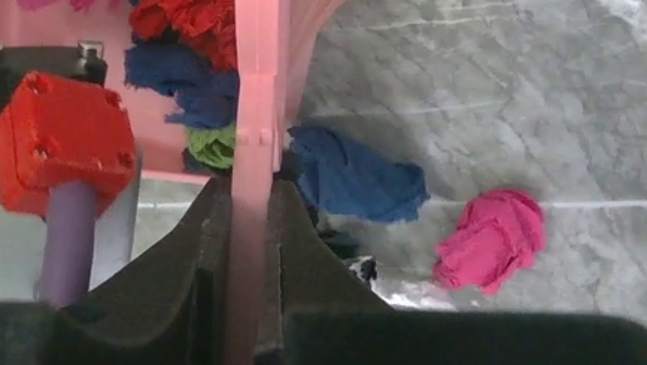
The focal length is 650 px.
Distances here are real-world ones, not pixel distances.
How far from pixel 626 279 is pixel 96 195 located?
227mm

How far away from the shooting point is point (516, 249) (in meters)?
0.249

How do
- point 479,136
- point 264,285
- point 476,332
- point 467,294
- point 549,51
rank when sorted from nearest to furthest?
point 476,332 < point 264,285 < point 549,51 < point 479,136 < point 467,294

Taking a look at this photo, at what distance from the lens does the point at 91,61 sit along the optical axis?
5.03 inches

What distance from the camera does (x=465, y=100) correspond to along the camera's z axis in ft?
0.805

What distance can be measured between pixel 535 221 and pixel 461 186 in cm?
3.1

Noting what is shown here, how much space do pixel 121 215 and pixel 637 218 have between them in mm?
200

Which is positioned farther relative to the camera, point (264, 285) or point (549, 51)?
point (549, 51)

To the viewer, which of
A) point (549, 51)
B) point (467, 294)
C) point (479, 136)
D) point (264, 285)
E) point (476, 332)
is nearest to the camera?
point (476, 332)

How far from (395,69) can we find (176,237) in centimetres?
15.7

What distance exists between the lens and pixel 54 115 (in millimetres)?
97

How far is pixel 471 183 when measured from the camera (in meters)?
0.261

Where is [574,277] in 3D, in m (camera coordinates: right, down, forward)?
(0.100, 0.037, 0.270)

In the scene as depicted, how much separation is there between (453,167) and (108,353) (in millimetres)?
228

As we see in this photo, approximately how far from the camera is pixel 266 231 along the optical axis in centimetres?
11.2

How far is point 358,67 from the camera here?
249mm

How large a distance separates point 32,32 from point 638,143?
0.223 meters

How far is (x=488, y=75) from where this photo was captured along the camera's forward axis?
239 mm

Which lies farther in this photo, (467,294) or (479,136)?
(467,294)

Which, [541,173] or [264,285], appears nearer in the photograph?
[264,285]

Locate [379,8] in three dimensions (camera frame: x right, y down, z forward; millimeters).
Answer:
(20, -65, 236)

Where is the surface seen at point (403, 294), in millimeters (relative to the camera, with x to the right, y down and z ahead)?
(33, 47, 285)

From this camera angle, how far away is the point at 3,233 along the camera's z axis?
113 millimetres
